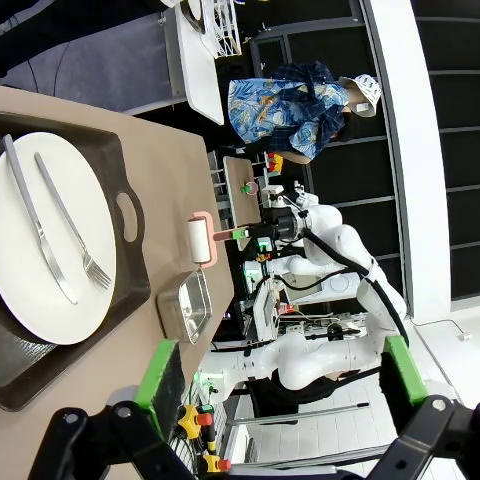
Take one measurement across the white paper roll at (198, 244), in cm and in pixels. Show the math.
Actual size ~ 9.7 cm
Edge pixels: (196, 220), (201, 262)
Size in pixels = sqrt((201 - 196)**2 + (262 - 220)**2) = 42 px
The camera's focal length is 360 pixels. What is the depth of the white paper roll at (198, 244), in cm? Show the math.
Depth = focal length * actual size / size in pixels = 360 * 9.7 / 42 = 83.1 cm
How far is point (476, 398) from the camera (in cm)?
308.9
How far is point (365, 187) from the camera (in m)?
4.85
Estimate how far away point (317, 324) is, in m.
5.02
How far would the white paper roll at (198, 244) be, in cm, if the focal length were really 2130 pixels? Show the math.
Depth = focal length * actual size / size in pixels = 2130 * 9.7 / 42 = 491.9 cm
